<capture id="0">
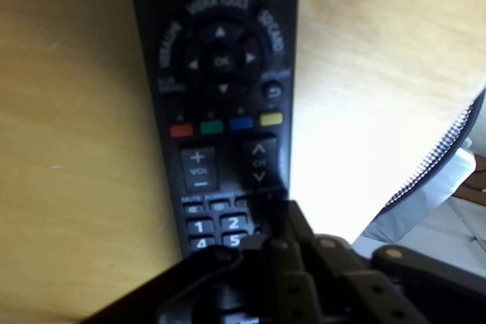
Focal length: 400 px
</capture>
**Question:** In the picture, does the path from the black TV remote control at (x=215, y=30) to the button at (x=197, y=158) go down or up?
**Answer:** Down

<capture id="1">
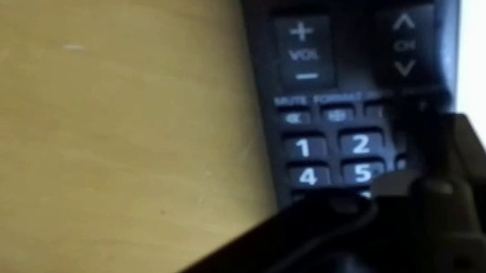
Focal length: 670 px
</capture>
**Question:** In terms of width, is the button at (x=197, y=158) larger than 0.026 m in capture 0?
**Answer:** No

